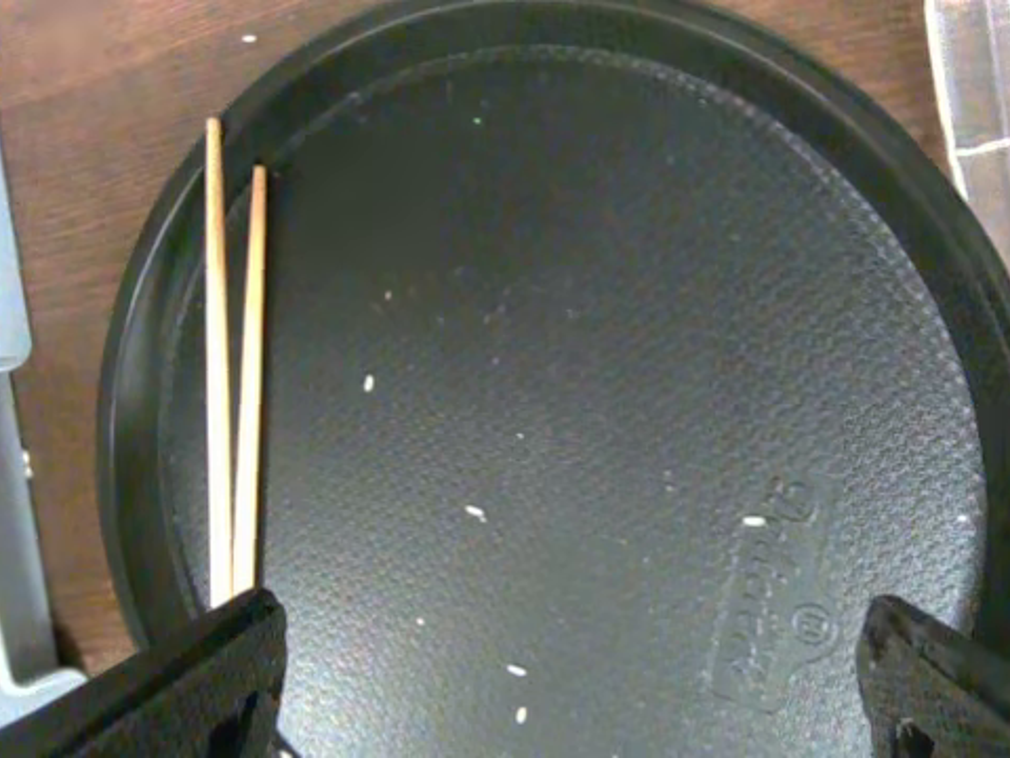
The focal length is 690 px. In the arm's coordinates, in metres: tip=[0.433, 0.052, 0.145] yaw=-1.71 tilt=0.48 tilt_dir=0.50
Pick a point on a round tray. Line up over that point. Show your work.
Round tray: at (661, 413)
Spot straight below the gripper: (698, 459)
Error right in the image ≈ -0.012 m
Error up in the image ≈ 0.015 m
Image right, in the arm's axes = (cos(yaw), sin(yaw)) = (cos(-1.71), sin(-1.71)) = (-0.139, -0.990)
Image up, in the arm's axes = (-sin(yaw), cos(yaw)) = (0.990, -0.139)
Move = error right × image right + error up × image up = -0.012 × (-0.139, -0.990) + 0.015 × (0.990, -0.139) = (0.017, 0.010) m
Goal = tip + move = (0.433, 0.052) + (0.017, 0.010) = (0.450, 0.062) m
Length of the move = √(0.017² + 0.010²) = 0.01972 m
Lined up before moving (within 0.02 m)? 0.01972 < 0.02, so yes
